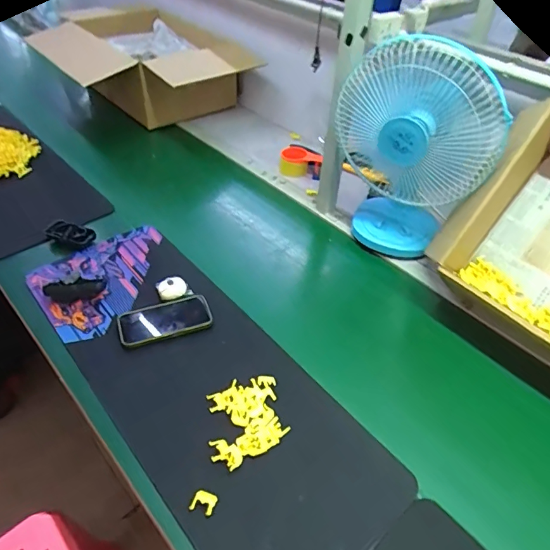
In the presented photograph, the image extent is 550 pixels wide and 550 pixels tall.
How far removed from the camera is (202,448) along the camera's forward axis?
0.674m

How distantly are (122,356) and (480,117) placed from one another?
30.15 inches

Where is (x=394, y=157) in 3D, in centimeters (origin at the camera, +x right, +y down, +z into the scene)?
(24.6, -24.2, 91.2)

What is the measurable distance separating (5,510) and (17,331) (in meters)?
0.538

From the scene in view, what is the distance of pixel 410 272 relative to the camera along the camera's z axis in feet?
3.464

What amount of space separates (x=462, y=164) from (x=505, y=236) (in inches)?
8.19

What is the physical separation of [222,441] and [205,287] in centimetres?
30.7

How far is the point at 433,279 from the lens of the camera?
1.045m

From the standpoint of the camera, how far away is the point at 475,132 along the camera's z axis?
80.6 cm

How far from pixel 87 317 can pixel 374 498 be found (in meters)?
0.579

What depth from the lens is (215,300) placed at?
84.3 cm

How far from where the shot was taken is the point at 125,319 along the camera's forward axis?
82.1 centimetres

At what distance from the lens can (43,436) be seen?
1.314 meters

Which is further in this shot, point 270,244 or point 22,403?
point 22,403

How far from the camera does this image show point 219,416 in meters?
0.703

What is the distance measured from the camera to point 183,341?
0.801 meters

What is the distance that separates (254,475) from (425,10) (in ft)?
3.448

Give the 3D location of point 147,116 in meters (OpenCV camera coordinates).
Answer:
(-0.462, -0.577, 1.606)

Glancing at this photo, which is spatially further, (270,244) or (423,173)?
(270,244)

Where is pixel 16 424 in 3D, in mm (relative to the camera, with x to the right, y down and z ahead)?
(-784, 455, 1342)

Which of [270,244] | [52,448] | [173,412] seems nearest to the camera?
[173,412]

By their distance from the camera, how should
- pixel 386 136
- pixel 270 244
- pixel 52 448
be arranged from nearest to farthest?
pixel 386 136 < pixel 270 244 < pixel 52 448

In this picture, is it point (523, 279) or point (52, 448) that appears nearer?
point (523, 279)
